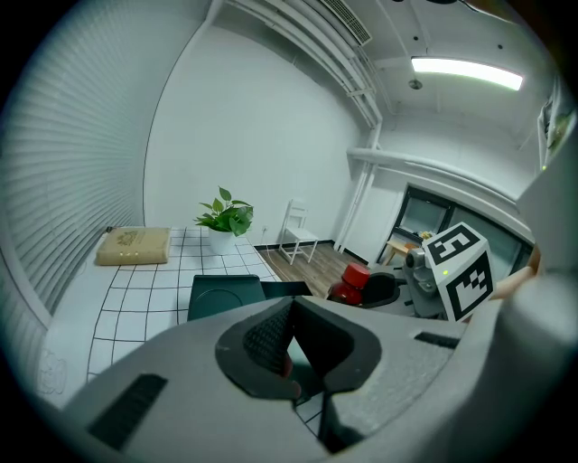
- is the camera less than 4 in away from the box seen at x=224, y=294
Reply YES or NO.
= NO
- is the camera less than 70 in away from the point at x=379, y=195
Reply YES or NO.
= NO
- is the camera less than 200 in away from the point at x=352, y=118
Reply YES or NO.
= YES
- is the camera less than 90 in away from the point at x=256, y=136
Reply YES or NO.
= YES
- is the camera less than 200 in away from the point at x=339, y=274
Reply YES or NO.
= YES
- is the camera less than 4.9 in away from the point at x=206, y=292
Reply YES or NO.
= NO
